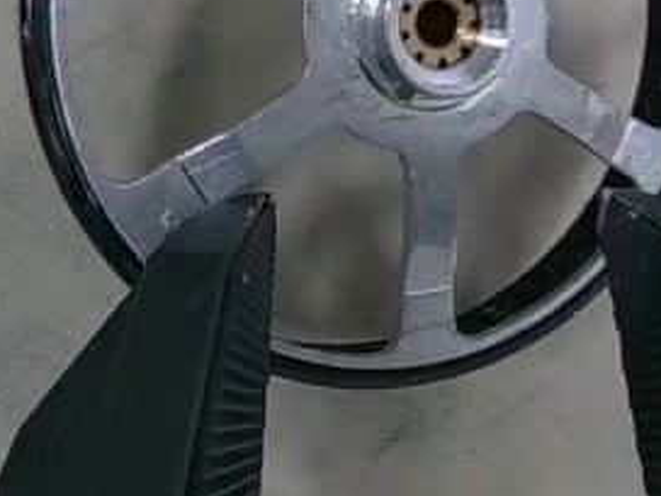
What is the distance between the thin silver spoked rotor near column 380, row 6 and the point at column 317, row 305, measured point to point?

~1.8 in

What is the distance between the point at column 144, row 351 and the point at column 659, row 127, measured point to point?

~2.8 in

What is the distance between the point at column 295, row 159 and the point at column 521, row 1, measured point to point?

~1.6 in

